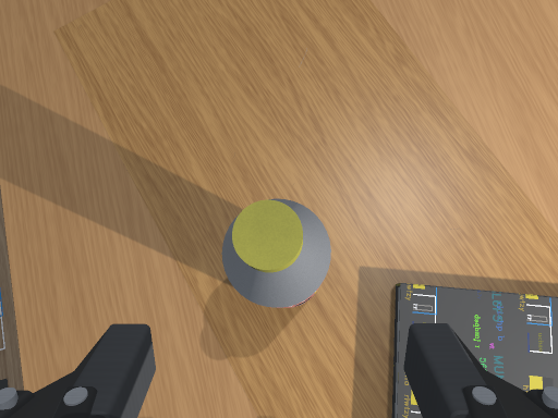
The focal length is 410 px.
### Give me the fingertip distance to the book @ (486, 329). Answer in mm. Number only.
251

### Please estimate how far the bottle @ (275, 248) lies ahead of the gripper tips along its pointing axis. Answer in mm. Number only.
61

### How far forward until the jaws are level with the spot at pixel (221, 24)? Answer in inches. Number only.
13.8

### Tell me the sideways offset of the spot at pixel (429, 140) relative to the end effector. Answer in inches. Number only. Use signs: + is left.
-5.2

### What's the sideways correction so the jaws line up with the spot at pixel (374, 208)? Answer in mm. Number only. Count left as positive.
-81

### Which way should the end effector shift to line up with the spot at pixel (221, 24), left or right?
left

